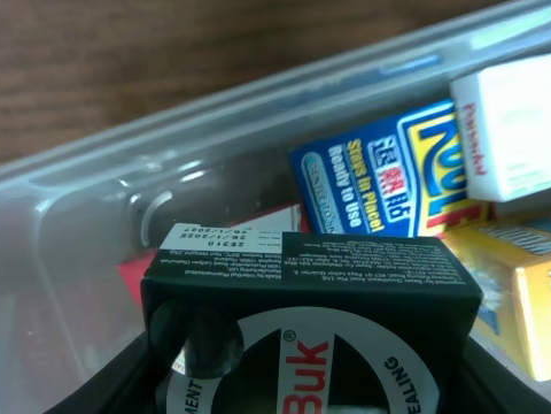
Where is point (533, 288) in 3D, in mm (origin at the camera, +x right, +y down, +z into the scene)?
(83, 26, 116)

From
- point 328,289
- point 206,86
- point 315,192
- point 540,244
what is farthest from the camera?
point 206,86

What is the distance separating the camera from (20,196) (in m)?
0.199

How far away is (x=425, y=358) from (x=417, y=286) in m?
0.014

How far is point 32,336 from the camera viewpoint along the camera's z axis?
206 mm

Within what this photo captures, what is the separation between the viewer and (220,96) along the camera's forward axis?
193mm

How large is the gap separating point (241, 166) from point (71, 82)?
0.097 m

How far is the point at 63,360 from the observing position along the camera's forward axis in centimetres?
20.7

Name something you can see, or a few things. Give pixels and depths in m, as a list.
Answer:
- black box [309,270]: 0.073 m
- blue box [378,171]: 0.162 m

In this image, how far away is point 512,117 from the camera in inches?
5.36

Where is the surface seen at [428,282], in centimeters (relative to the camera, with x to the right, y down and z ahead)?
(2.9, 1.4, 7.0)

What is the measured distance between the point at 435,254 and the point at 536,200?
0.388 ft

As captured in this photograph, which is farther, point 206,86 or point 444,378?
point 206,86

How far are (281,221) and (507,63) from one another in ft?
0.352

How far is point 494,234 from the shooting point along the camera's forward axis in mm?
148

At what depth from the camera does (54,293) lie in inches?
8.01

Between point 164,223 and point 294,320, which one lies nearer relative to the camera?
point 294,320

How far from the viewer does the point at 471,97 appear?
0.142 m
